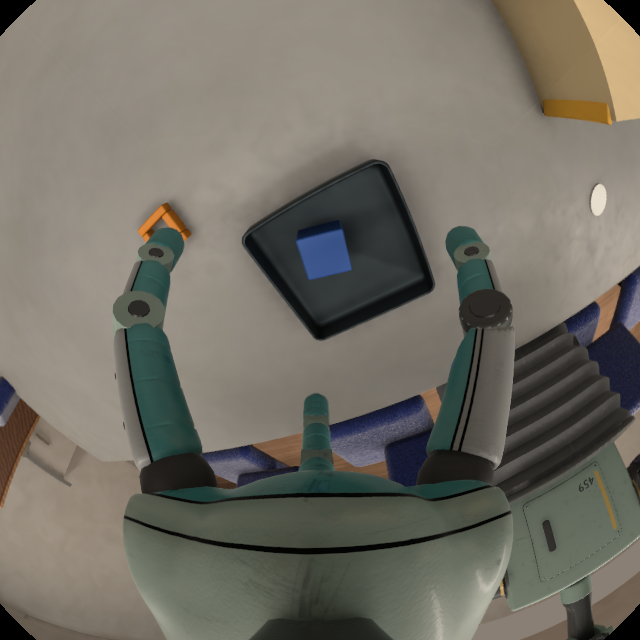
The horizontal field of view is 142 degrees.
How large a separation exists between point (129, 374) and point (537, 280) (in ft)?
1.349

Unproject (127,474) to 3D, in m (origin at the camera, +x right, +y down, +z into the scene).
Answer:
(-2.737, 2.197, 2.471)

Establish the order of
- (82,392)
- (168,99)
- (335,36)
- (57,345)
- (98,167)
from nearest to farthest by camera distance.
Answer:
(335,36)
(168,99)
(98,167)
(57,345)
(82,392)

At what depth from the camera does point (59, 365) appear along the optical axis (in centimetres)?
36.2

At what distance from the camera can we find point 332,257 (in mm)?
214

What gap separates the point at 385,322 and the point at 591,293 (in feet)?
1.338

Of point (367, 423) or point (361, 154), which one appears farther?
point (367, 423)

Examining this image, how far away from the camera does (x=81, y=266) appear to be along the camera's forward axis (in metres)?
0.235

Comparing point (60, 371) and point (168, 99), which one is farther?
point (60, 371)

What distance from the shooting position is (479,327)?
65 millimetres

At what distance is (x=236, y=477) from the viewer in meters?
1.310

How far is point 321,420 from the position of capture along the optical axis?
0.159 meters

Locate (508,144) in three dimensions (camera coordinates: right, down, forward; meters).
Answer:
(0.189, -0.176, 0.167)

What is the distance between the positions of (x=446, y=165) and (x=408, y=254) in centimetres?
9.9

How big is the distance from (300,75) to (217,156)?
0.102 metres

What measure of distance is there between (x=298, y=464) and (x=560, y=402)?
2587mm

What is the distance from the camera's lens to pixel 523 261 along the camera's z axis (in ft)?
0.811

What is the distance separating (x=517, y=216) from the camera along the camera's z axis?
21.3 cm

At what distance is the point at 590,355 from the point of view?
650mm

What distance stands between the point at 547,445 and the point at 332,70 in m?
0.491

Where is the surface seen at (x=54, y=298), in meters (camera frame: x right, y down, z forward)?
(-0.434, -0.035, 0.260)

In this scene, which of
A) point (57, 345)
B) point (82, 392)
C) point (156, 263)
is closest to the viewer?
point (156, 263)

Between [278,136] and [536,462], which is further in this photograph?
[536,462]
